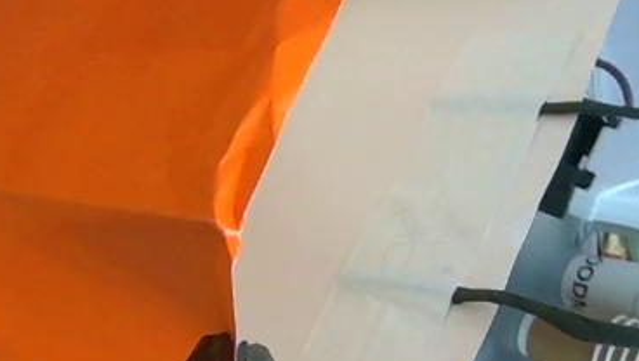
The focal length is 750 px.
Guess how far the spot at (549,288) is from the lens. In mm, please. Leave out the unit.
885
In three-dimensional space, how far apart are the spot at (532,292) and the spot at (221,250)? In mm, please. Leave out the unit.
776
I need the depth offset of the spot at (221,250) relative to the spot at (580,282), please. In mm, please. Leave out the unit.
-755
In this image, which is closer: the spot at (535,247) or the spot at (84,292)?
spot at (84,292)
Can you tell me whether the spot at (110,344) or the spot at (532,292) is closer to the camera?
spot at (110,344)
